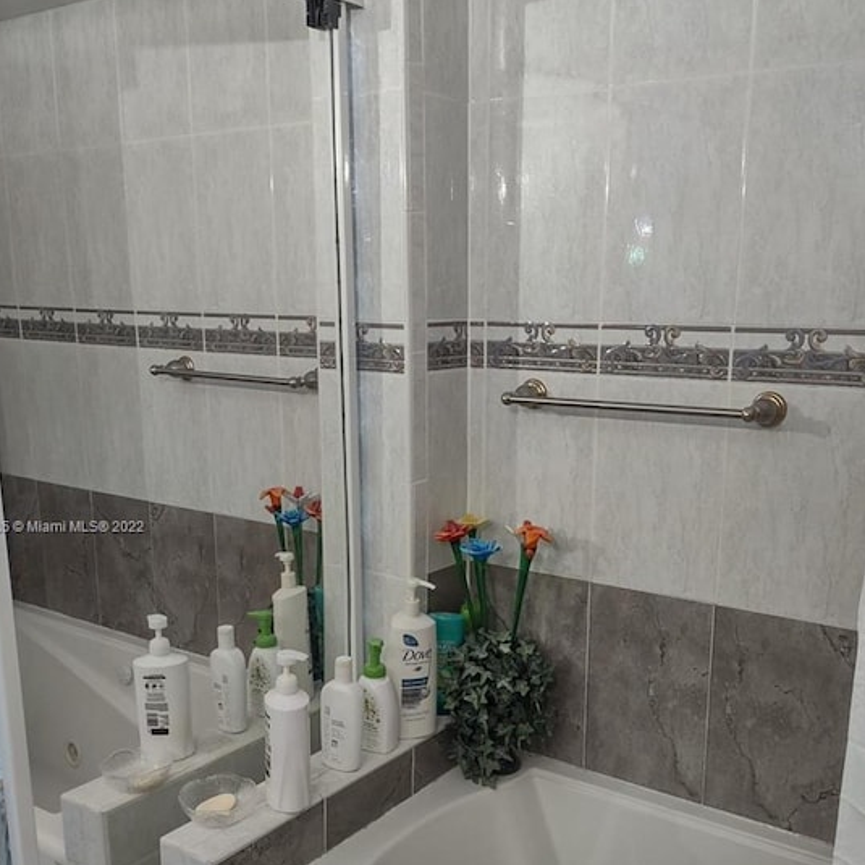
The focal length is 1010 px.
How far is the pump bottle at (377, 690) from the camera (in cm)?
191.0
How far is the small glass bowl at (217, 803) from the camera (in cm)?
171.7
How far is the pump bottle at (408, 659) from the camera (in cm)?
197.2
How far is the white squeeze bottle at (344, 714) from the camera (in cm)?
182.3
